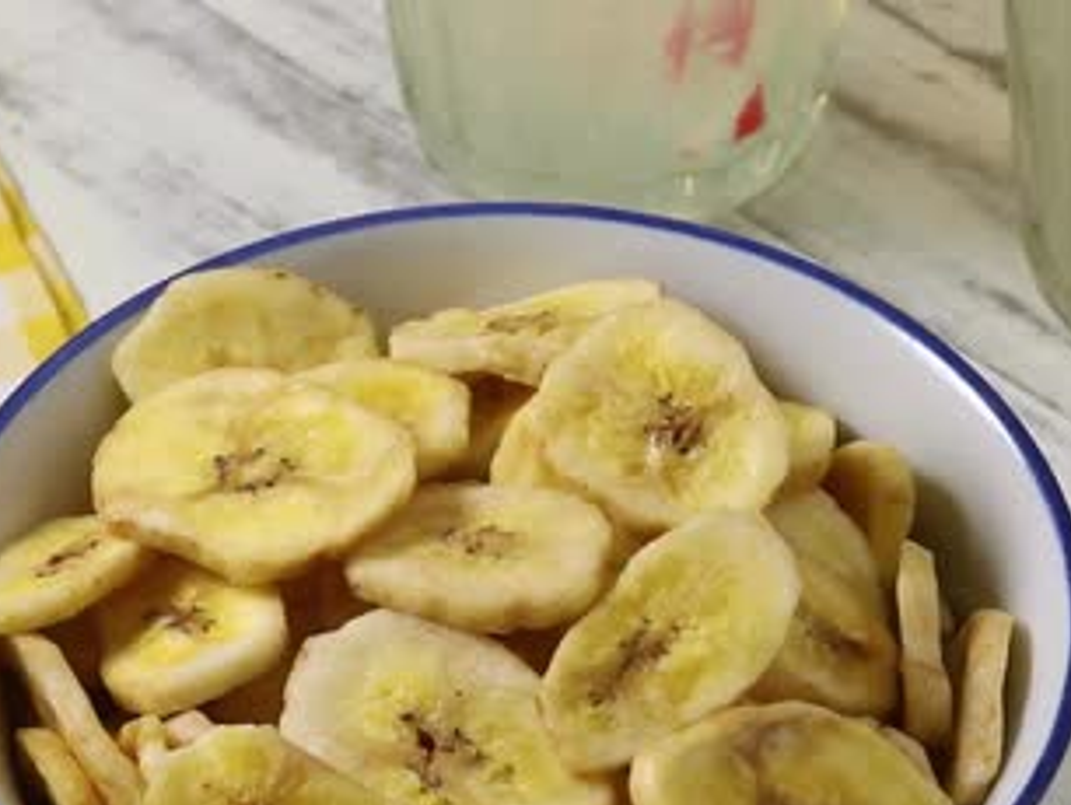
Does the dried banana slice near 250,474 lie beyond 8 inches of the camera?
Yes.
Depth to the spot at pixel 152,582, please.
19.4 inches.
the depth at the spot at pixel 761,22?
23.2 inches.
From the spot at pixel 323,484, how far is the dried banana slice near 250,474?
0.3 inches.
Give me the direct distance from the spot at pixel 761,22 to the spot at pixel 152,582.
5.6 inches.
